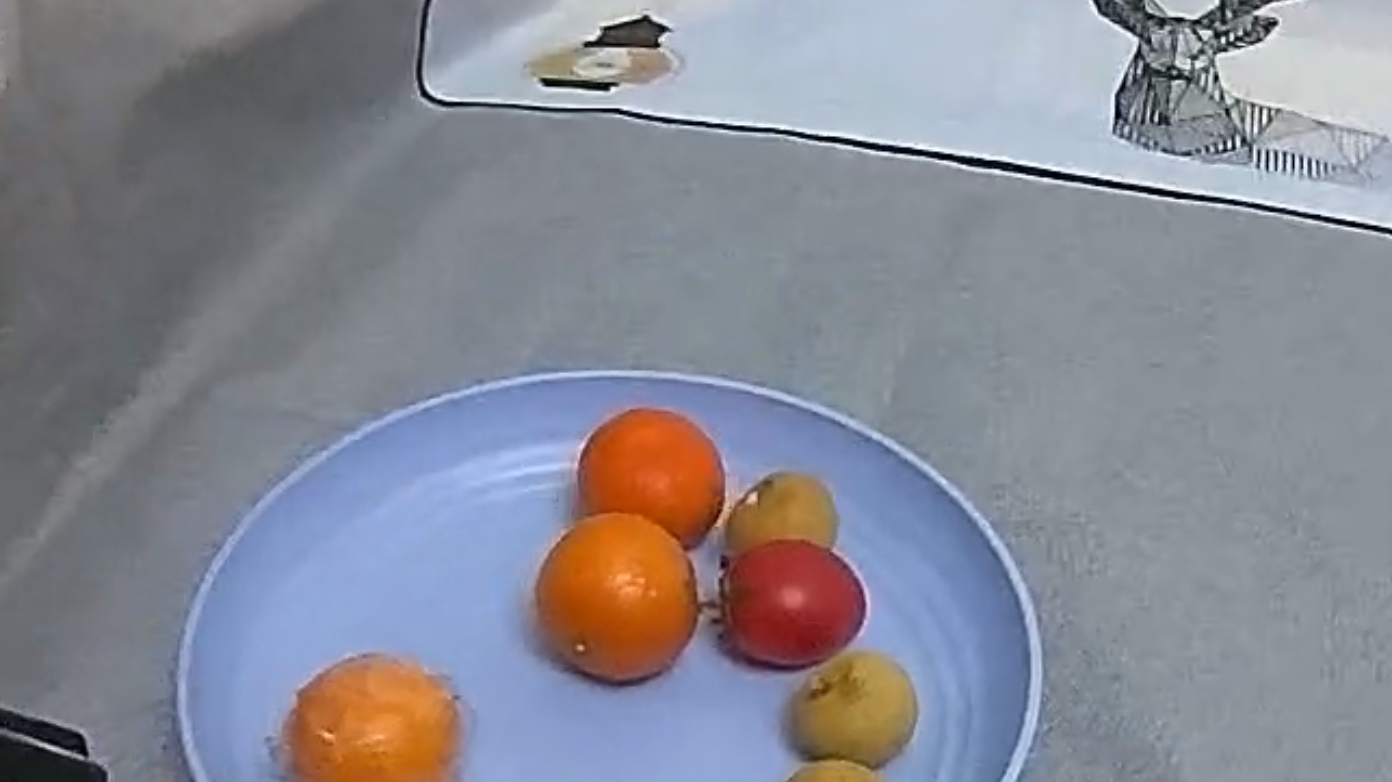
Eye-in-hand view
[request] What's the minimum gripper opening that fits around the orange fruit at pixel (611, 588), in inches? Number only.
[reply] 1.5
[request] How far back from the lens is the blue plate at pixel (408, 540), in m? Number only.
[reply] 0.406
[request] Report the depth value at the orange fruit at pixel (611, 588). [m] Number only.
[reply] 0.365
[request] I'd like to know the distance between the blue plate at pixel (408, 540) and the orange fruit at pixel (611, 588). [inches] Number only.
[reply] 2.9
